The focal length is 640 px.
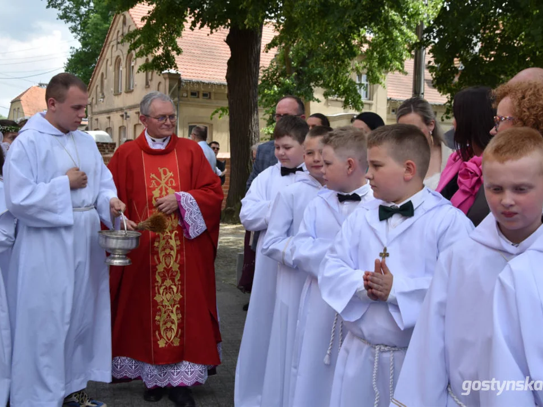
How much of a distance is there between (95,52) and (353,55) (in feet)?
109

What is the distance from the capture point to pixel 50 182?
450 cm

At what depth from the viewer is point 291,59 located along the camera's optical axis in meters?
21.2

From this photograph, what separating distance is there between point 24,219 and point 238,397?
6.57 feet

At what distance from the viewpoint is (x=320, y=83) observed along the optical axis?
21.9 meters

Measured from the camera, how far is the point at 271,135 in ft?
70.3

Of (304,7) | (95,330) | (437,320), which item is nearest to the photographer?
(437,320)

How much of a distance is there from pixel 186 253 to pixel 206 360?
2.84 feet

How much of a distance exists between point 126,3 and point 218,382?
11.4 meters

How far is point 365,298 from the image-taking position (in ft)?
9.86

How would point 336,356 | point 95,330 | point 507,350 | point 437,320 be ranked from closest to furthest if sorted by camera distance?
1. point 507,350
2. point 437,320
3. point 336,356
4. point 95,330

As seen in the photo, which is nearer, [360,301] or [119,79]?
[360,301]

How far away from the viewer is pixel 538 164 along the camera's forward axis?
217cm

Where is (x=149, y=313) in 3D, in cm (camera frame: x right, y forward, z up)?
(-97, 507, -87)

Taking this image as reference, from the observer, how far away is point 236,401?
15.4 ft

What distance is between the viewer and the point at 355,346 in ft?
10.1

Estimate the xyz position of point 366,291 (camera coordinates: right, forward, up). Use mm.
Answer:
(441, 2963, -412)

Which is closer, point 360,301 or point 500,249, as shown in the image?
point 500,249

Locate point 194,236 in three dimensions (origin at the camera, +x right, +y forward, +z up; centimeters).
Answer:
(-62, 512, -26)

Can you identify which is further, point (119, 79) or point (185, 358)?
point (119, 79)

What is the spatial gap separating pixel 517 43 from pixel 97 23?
34.0 metres

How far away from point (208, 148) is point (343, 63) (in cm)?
425

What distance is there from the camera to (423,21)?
13517 mm
